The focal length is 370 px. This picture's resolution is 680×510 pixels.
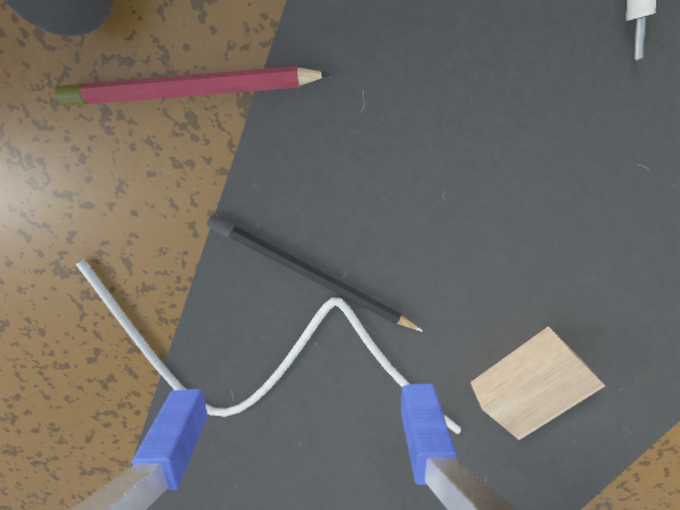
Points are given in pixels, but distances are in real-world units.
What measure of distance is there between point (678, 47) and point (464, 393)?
0.756ft

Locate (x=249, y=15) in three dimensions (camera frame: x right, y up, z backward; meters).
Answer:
(-0.043, 0.114, -0.177)

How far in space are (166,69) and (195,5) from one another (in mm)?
33

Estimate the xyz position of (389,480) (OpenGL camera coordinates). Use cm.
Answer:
(4.1, -18.4, -30.4)

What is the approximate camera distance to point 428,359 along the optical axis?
10.04 inches

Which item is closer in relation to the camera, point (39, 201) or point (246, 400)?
point (39, 201)

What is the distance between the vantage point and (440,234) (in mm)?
219

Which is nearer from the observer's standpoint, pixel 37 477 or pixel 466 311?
pixel 466 311

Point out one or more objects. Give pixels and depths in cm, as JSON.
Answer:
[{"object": "pencil", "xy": [307, 270], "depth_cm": 22.1}, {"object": "block", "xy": [534, 384], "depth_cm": 23.2}]

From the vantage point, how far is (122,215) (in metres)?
0.218

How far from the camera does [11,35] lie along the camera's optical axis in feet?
0.595

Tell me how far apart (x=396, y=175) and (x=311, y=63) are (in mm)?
72

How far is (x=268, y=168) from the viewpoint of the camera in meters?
0.204

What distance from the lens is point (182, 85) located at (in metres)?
0.180

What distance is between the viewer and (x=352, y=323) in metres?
0.238

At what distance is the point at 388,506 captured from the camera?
1.041 feet

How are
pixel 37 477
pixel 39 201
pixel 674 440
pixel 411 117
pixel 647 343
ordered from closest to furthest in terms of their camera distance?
pixel 411 117
pixel 39 201
pixel 647 343
pixel 674 440
pixel 37 477

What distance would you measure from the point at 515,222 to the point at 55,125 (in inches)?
10.19
